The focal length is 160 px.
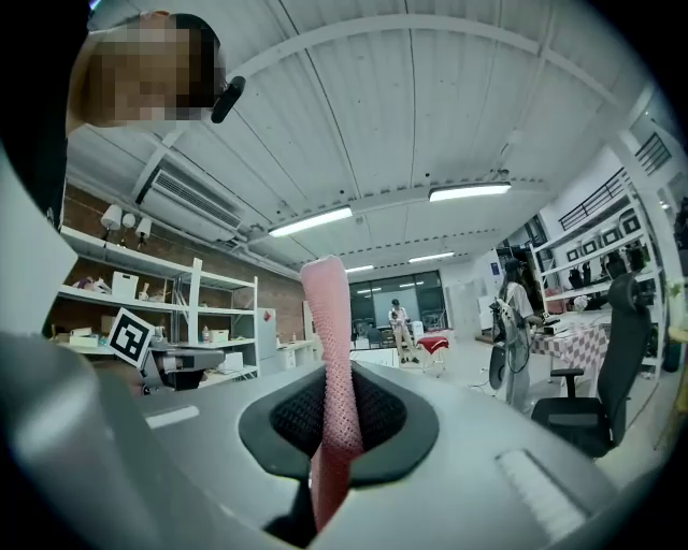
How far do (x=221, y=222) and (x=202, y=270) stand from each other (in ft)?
2.90

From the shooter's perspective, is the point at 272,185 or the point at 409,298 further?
the point at 409,298

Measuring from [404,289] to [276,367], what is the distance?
4256mm

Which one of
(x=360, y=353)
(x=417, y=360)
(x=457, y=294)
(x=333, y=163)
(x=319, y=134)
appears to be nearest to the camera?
(x=319, y=134)

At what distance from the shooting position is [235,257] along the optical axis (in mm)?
2674

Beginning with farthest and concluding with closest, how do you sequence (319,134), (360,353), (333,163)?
(360,353) → (333,163) → (319,134)

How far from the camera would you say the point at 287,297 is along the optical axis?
429.2 cm

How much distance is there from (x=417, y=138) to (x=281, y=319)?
168.22 inches

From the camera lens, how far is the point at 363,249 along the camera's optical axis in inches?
158.25

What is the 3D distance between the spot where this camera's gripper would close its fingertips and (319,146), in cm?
188.5

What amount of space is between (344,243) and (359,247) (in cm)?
48.3

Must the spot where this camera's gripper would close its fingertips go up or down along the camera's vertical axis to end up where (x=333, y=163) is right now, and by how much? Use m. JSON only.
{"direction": "up", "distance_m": 1.337}

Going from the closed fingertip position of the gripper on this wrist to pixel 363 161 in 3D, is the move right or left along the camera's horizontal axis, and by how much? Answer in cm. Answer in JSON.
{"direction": "right", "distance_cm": 23.0}

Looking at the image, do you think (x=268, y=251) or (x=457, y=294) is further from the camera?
(x=457, y=294)

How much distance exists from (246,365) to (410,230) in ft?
12.70

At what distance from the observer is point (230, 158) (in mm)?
1261

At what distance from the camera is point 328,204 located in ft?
7.48

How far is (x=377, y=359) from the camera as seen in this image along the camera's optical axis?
5.213 feet

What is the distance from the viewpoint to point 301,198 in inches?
81.53

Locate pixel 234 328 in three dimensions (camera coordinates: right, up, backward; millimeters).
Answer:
(-1819, -834, -2349)

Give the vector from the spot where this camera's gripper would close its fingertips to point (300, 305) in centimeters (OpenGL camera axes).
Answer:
(-134.4, -79.8, -478.8)

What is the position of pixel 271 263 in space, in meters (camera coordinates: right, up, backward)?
(-1.515, 0.303, -3.212)

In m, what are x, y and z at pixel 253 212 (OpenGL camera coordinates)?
(-1.364, 0.993, -2.154)

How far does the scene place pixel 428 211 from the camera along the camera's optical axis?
256.0cm

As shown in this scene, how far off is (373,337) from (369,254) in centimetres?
259.6

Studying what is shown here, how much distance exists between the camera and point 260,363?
2.22 m

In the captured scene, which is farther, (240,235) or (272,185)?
(240,235)
